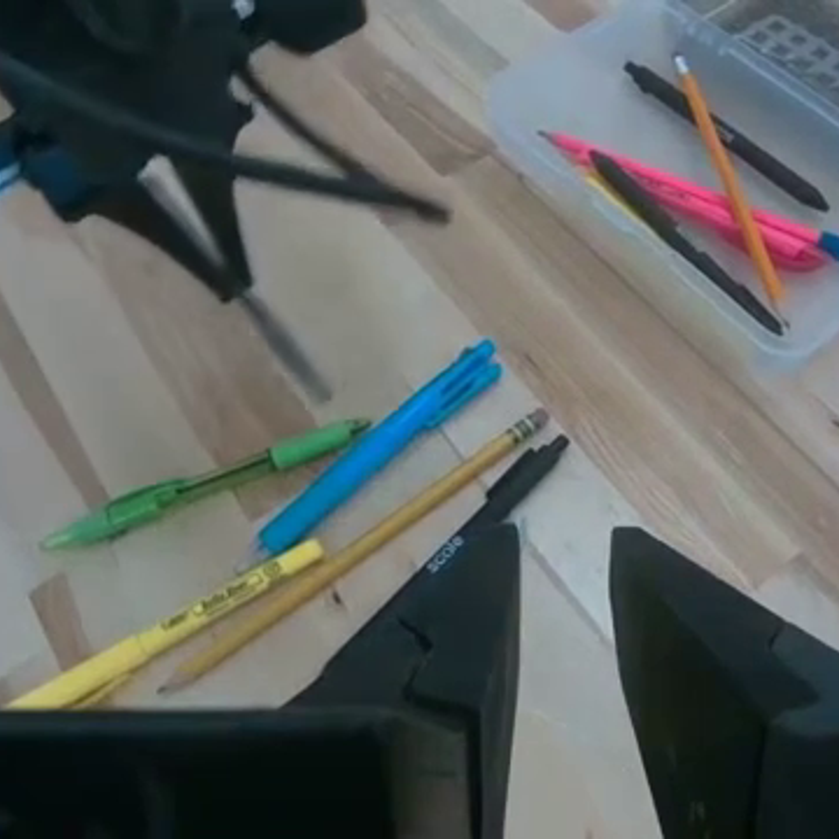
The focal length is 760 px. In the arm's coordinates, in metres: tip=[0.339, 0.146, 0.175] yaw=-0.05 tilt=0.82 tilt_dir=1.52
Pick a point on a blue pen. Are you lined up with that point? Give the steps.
Blue pen: at (474, 374)
Going straight down, the gripper lands at: (516, 707)
Error right in the image: about -0.019 m
Error up in the image: about 0.140 m
Image right, in the arm's axes = (cos(yaw), sin(yaw)) = (cos(-0.05), sin(-0.05)) = (0.999, -0.050)
Image up, in the arm's axes = (-sin(yaw), cos(yaw)) = (0.050, 0.999)
Move = error right * image right + error up * image up = -0.019 * (0.999, -0.050) + 0.140 * (0.050, 0.999) = (-0.012, 0.141) m
Target = tip + move = (0.339, 0.146) + (-0.012, 0.141) = (0.327, 0.287) m
Length of the move = sqrt((-0.012)^2 + 0.141^2) = 0.142 m
Lined up (within 0.02 m)? 0.142 >= 0.02, so no
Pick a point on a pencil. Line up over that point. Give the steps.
Pencil: at (276, 609)
Going straight down, the gripper lands at: (516, 707)
Error right in the image: about -0.095 m
Error up in the image: about 0.034 m
Image right, in the arm's axes = (cos(yaw), sin(yaw)) = (cos(-0.05), sin(-0.05)) = (0.999, -0.050)
Image up, in the arm's axes = (-sin(yaw), cos(yaw)) = (0.050, 0.999)
Move = error right * image right + error up * image up = -0.095 * (0.999, -0.050) + 0.034 * (0.050, 0.999) = (-0.093, 0.039) m
Target = tip + move = (0.339, 0.146) + (-0.093, 0.039) = (0.246, 0.185) m
Length of the move = sqrt((-0.093)^2 + 0.039^2) = 0.101 m
Already lined up (within 0.02 m)? 0.101 >= 0.02, so no
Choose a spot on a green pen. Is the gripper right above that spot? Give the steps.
Green pen: at (143, 504)
Going straight down, the gripper lands at: (516, 707)
Error right in the image: about -0.156 m
Error up in the image: about 0.076 m
Image right, in the arm's axes = (cos(yaw), sin(yaw)) = (cos(-0.05), sin(-0.05)) = (0.999, -0.050)
Image up, in the arm's axes = (-sin(yaw), cos(yaw)) = (0.050, 0.999)
Move = error right * image right + error up * image up = -0.156 * (0.999, -0.050) + 0.076 * (0.050, 0.999) = (-0.152, 0.084) m
Target = tip + move = (0.339, 0.146) + (-0.152, 0.084) = (0.187, 0.230) m
Length of the move = sqrt((-0.152)^2 + 0.084^2) = 0.174 m
Lined up (within 0.02 m)? 0.174 >= 0.02, so no
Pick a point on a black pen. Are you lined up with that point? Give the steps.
Black pen: at (660, 89)
Going straight down, the gripper lands at: (516, 707)
Error right in the image: about 0.084 m
Error up in the image: about 0.329 m
Image right, in the arm's axes = (cos(yaw), sin(yaw)) = (cos(-0.05), sin(-0.05)) = (0.999, -0.050)
Image up, in the arm's axes = (-sin(yaw), cos(yaw)) = (0.050, 0.999)
Move = error right * image right + error up * image up = 0.084 * (0.999, -0.050) + 0.329 * (0.050, 0.999) = (0.100, 0.324) m
Target = tip + move = (0.339, 0.146) + (0.100, 0.324) = (0.439, 0.470) m
Length of the move = sqrt(0.100^2 + 0.324^2) = 0.339 m
Lined up (within 0.02 m)? 0.339 >= 0.02, so no
